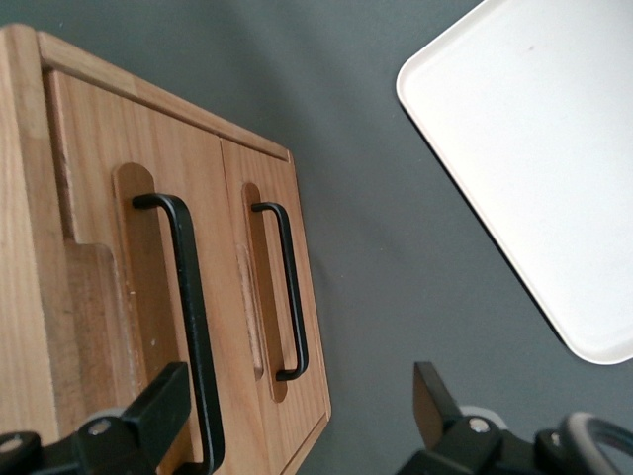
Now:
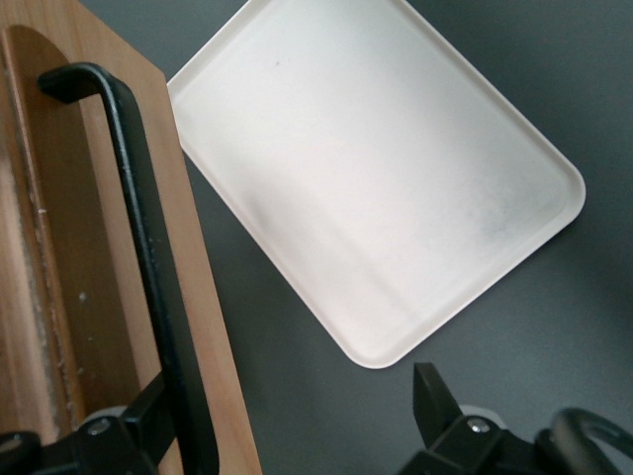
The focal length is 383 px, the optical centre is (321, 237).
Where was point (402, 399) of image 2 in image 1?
[616, 394]
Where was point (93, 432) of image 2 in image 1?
on the gripper
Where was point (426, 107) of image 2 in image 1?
out of view
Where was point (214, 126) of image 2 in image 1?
[451, 107]
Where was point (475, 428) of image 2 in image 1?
on the gripper
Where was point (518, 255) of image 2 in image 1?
out of view
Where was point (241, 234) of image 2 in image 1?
[467, 216]
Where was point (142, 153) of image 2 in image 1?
moved
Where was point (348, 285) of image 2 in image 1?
[576, 280]
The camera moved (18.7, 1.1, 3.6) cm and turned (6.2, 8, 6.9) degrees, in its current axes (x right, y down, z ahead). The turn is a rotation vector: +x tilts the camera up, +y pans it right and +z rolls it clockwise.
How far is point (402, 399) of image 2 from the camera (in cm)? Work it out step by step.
Match in image 1: (616, 394)
Lens distortion: small
Corrected for the turn = (616, 394) rotated by (-6.2, -8, -6.9) degrees = (567, 394)
Shift in x = 567 - 402 = 165 px
Pixels from centre = 567 - 321 = 246 px
Depth = (focal length * move right - pixels from centre * move ahead) / shift = (383 * 18.7 - 246 * 3.6) / 165 = (7162.1 - 885.6) / 165 = 6276.5 / 165 = 38.0 cm
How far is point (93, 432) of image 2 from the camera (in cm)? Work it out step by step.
Match in image 1: it moves with the camera, so can't triangulate
Depth ≈ 9.6 cm
